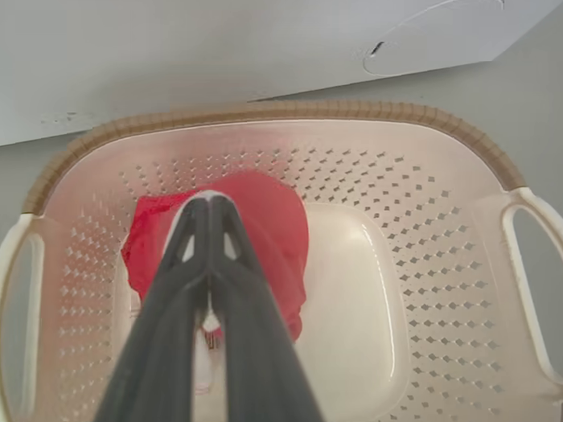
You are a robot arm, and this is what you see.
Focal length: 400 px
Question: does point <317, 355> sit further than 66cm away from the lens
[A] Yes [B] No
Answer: [B] No

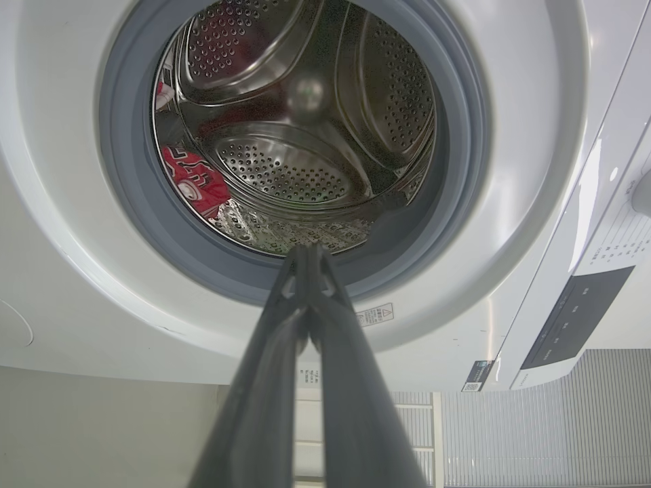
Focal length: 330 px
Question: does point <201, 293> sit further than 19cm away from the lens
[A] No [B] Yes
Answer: [B] Yes

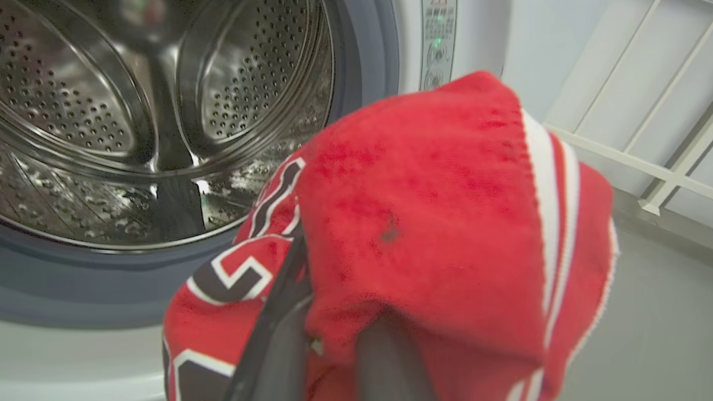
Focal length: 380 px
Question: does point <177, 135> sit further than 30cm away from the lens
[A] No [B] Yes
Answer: [B] Yes

